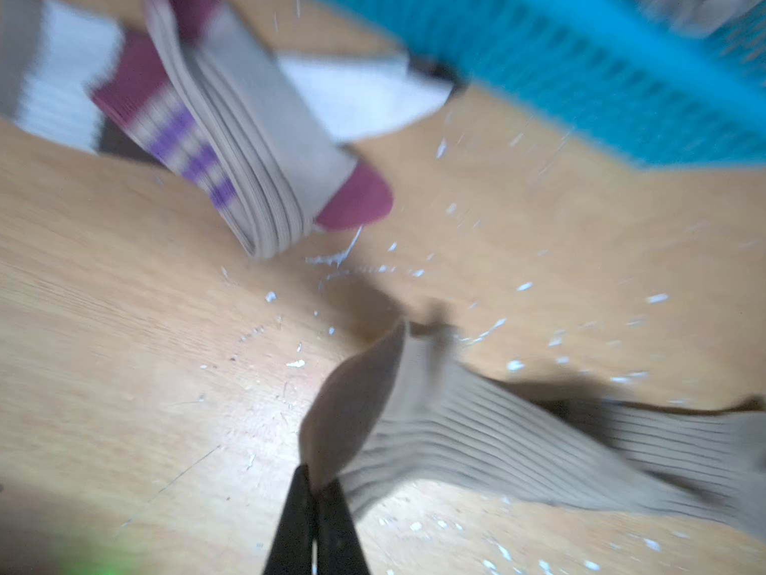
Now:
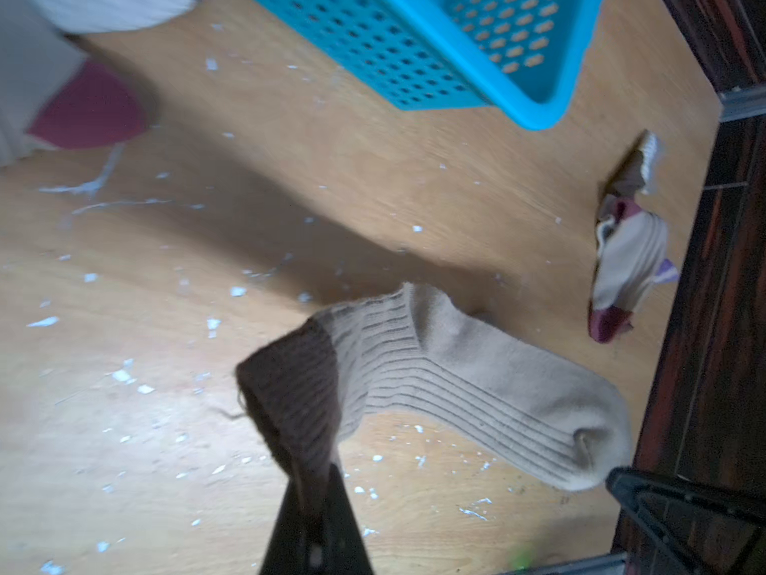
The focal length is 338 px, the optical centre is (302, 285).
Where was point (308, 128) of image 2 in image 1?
[529, 197]
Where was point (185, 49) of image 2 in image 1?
[420, 141]
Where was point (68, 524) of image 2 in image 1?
hidden
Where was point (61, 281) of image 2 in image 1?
[311, 331]
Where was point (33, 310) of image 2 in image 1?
[291, 352]
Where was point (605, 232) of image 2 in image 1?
out of view
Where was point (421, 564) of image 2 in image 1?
out of view
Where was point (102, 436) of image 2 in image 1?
hidden
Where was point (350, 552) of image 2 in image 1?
on the gripper
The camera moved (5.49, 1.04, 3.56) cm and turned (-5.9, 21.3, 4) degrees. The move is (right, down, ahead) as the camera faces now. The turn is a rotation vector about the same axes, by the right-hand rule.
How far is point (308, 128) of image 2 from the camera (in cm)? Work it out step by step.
In image 1: (529, 197)
Lens distortion: small, but non-square pixels can throw off triangulation
Depth by eye ≈ 23.8 cm
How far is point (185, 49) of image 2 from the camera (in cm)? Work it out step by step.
In image 1: (420, 141)
Lens distortion: small, but non-square pixels can throw off triangulation
Depth by eye ≈ 19.8 cm
